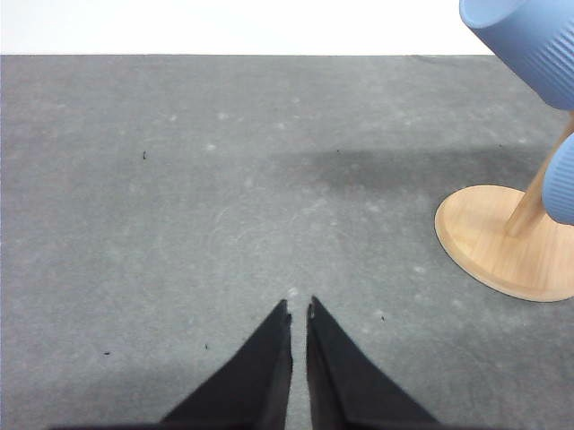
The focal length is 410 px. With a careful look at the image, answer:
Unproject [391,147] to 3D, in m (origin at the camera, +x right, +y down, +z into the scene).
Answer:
(0.123, -0.089, 0.538)

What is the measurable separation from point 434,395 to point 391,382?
0.842 feet

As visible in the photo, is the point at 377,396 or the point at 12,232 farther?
the point at 12,232

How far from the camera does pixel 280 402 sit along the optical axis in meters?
0.095

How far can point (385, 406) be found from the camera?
7.4cm

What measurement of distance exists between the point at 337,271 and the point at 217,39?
0.492m

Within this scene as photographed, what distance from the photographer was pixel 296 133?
0.543 metres

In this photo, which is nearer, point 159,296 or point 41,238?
point 159,296

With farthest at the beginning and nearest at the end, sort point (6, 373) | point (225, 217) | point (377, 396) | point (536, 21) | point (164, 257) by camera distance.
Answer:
point (225, 217) > point (164, 257) > point (6, 373) > point (536, 21) > point (377, 396)

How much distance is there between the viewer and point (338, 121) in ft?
1.885

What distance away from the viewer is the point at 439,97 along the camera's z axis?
0.650 metres

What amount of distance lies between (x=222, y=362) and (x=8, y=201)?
0.288 meters

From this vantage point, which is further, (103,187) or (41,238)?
(103,187)

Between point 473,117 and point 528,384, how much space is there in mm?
412

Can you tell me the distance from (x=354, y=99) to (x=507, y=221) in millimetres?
298

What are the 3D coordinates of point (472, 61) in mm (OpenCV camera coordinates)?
(322, -285, 762)

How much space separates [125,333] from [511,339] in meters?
0.314

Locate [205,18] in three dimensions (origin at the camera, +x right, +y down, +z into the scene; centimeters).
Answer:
(-14.9, -31.6, 65.9)

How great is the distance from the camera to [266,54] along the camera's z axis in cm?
71.5

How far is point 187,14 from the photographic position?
65.0cm

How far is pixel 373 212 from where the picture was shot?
443 mm

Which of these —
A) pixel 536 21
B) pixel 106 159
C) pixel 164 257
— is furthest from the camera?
pixel 106 159

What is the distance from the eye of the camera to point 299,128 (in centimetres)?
55.5
